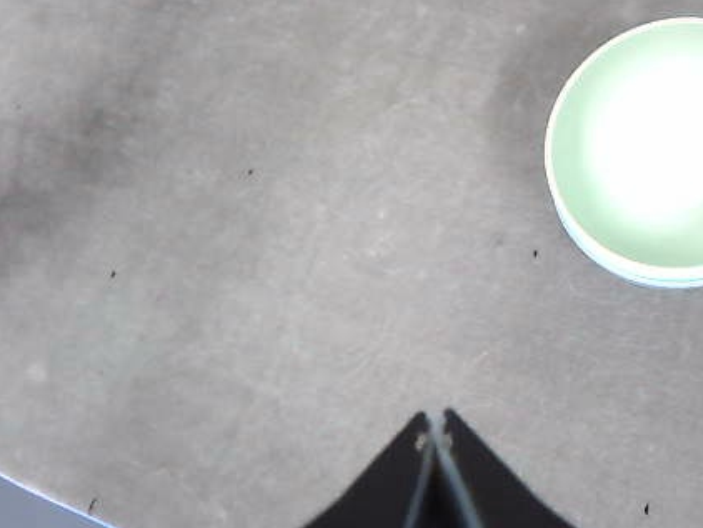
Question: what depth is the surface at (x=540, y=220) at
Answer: That's 47 cm.

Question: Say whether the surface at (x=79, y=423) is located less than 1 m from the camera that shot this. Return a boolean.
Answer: true

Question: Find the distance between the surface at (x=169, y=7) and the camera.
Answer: Roughly 62 cm from the viewpoint.

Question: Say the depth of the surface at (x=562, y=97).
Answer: About 40 cm from the camera.

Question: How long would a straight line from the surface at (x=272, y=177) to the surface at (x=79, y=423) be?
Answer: Close to 21 cm.

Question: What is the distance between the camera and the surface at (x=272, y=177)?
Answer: It's 54 cm away.

